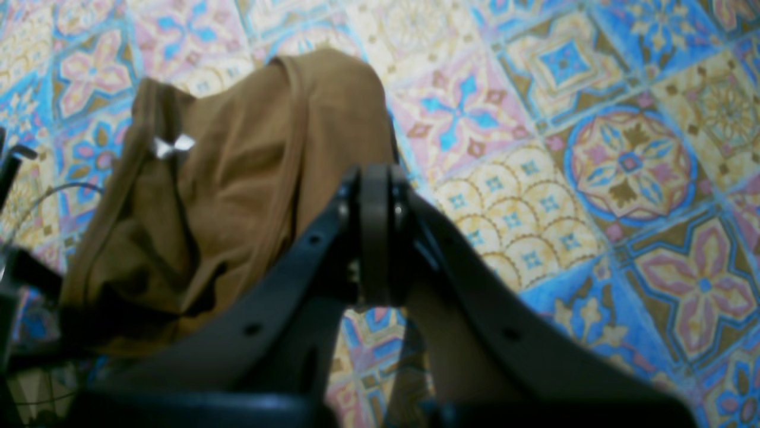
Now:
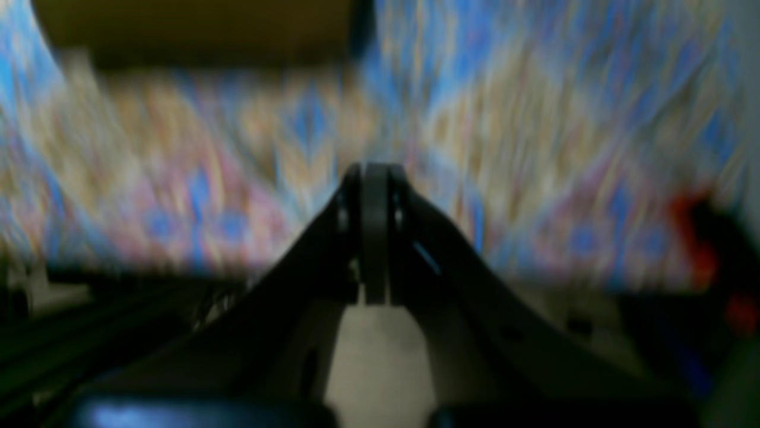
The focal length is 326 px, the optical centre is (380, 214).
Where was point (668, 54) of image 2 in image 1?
out of view
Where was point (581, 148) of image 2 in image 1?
out of view
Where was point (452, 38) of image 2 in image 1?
hidden
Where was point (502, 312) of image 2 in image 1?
on the gripper
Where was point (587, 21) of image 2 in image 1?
[745, 402]
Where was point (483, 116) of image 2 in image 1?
out of view
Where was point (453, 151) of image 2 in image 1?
out of view
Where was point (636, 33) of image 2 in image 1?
out of view
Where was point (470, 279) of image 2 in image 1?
on the gripper
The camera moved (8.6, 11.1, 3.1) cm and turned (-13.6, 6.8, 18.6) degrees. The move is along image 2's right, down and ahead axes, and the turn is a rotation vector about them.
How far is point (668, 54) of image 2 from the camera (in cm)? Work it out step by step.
Same point in image 1: out of view, so can't triangulate
Depth ≈ 20.0 cm
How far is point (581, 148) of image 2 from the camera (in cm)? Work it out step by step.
Same point in image 1: out of view, so can't triangulate
Depth ≈ 19.7 cm
